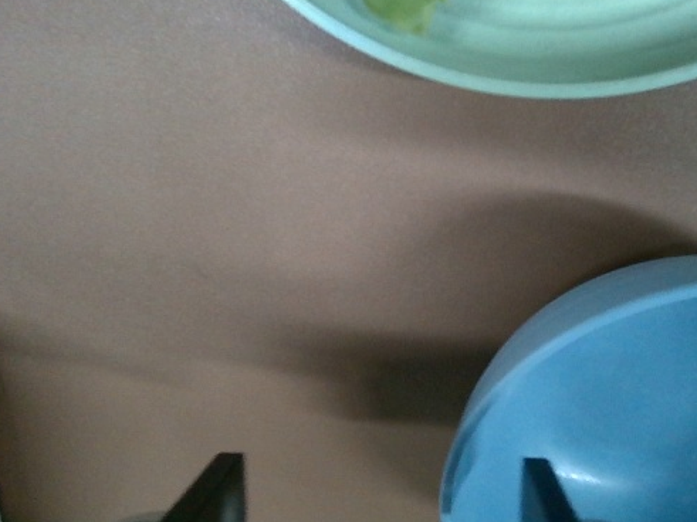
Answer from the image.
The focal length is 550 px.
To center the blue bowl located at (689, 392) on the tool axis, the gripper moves 9.9 centimetres right and 2.6 centimetres up.
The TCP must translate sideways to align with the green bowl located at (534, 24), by 3.9 centimetres right.
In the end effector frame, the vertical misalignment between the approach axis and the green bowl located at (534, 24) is 12.8 centimetres up.
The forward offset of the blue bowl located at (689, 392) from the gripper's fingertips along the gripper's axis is 1.7 centimetres.
